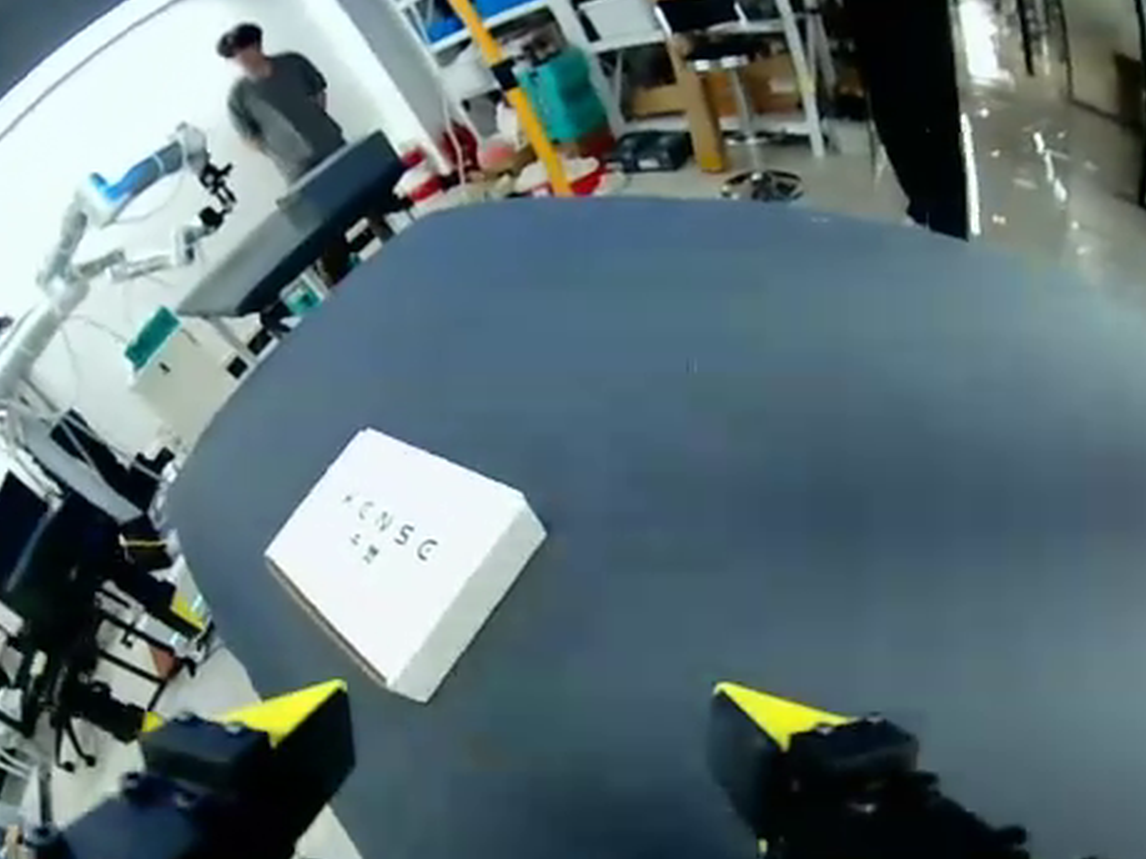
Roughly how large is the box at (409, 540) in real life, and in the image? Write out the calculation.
Physical size ≈ 15.2 cm
Endpoints: (337, 637), (464, 468)
Size in pixels = √((464 - 337)² + (637 - 468)²) = 211 px
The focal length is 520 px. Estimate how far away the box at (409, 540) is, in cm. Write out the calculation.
Depth = focal length · physical size / size in pixels = 520 · 15.2 / 211 = 37.5 cm
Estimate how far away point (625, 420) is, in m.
0.39
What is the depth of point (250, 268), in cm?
140.6
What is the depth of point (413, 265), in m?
0.76
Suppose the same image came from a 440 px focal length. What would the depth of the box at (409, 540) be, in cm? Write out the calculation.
Depth = focal length · physical size / size in pixels = 440 · 15.2 / 211 = 31.7 cm
